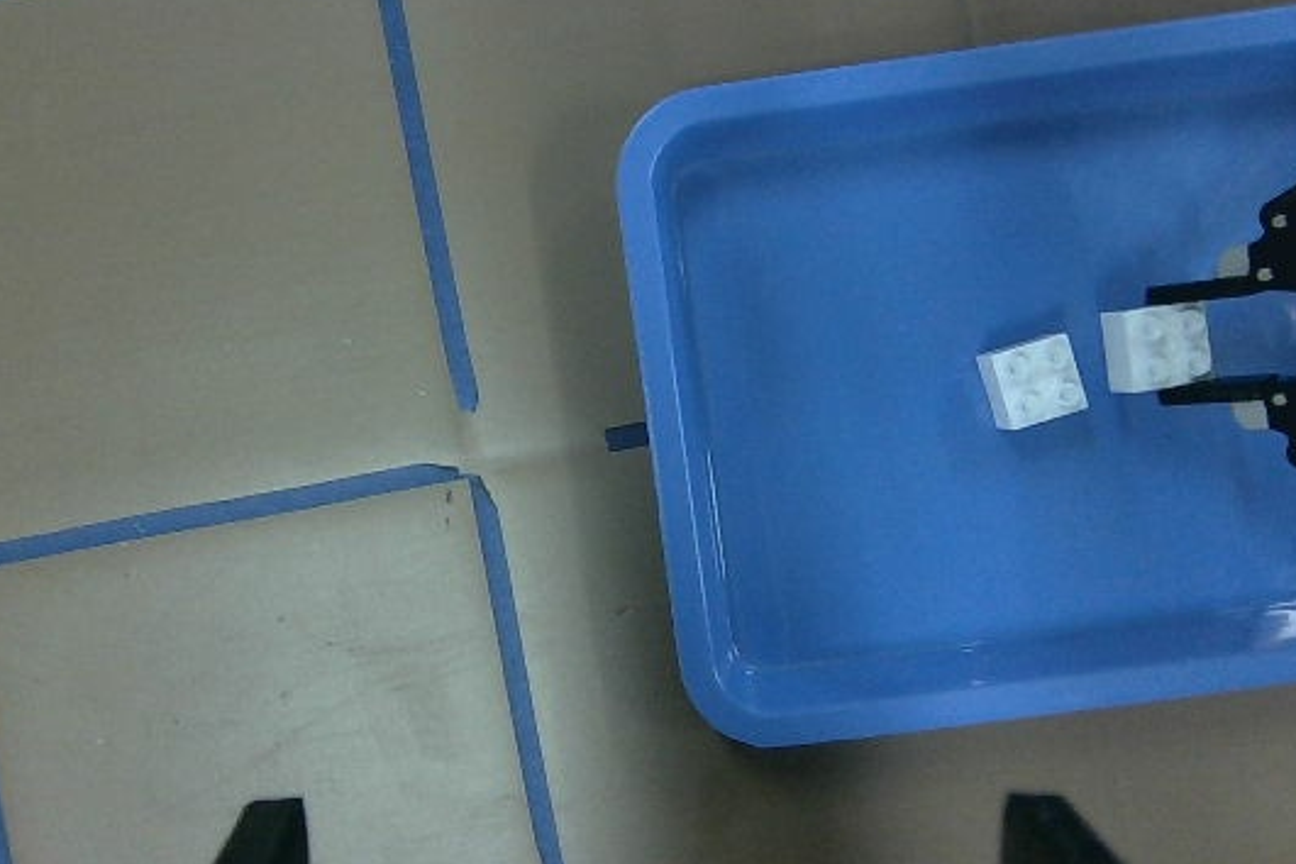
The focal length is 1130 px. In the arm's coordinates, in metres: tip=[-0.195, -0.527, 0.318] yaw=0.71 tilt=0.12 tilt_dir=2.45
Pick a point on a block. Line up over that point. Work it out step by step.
Block: at (1031, 379)
Where the gripper would land: (625, 541)
Error right in the picture ~ 0.164 m
Error up in the picture ~ 0.065 m
Picture right, in the arm's axes = (cos(yaw), sin(yaw)) = (cos(0.71), sin(0.71)) = (0.758, 0.652)
Picture up, in the arm's axes = (-sin(yaw), cos(yaw)) = (-0.652, 0.758)
Move = error right * picture right + error up * picture up = 0.164 * (0.758, 0.652) + 0.065 * (-0.652, 0.758) = (0.082, 0.156) m
Target = tip + move = (-0.195, -0.527) + (0.082, 0.156) = (-0.113, -0.371) m
Length of the move = sqrt(0.082**2 + 0.156**2) = 0.176 m
Already lined up (within 0.02 m)? 0.176 >= 0.02, so no
